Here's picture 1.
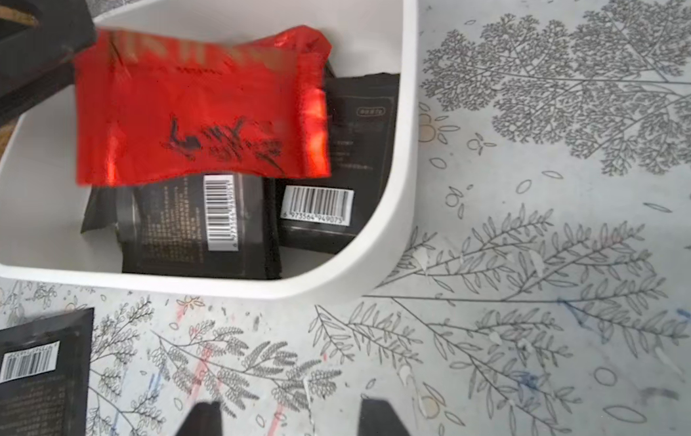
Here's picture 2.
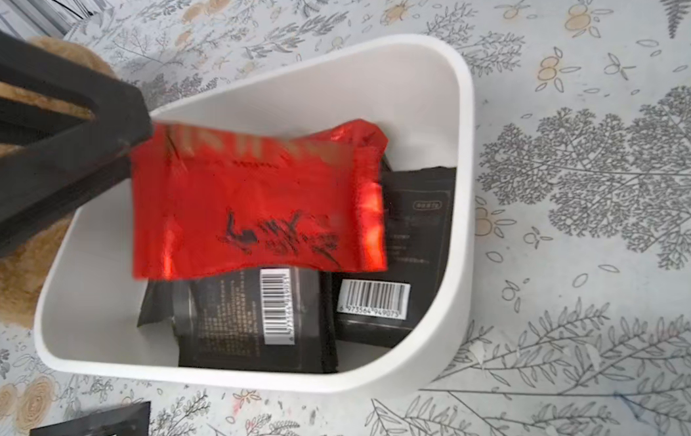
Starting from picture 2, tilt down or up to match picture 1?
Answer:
Down.
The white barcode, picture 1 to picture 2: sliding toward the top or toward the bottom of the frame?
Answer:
Toward the bottom.
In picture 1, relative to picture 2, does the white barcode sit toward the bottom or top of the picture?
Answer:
Top.
